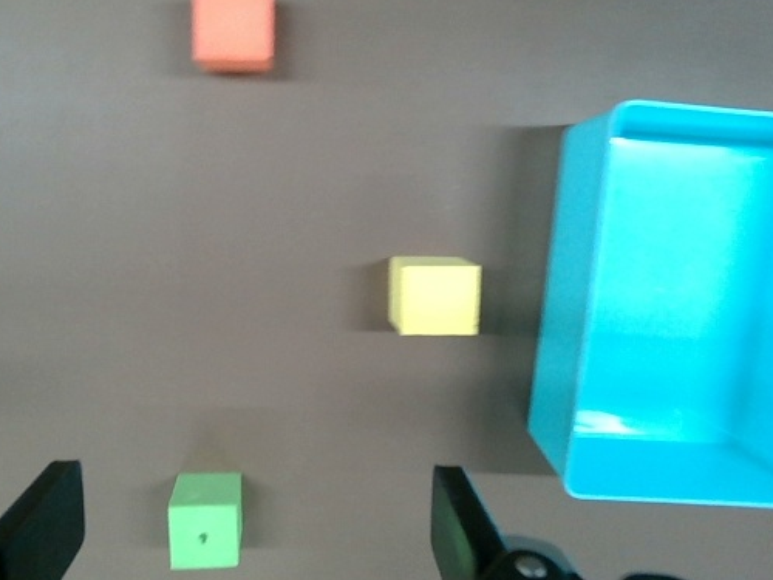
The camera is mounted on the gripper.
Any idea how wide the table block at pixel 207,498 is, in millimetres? Around 64mm.
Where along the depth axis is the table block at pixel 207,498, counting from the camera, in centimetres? Around 53.7cm.
